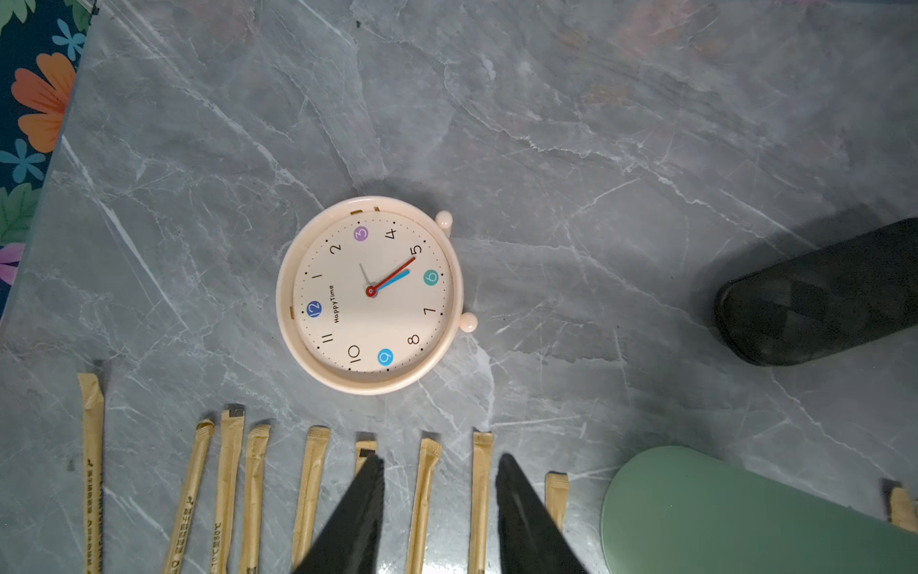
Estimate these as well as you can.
(1) Find the distance between the clock at <371, 315> and the black case at <772, 324>. In centimeters, please. Number only.
Solution: 25.9
(2) The clock: how wide, in centimeters? Number only.
Solution: 12.1
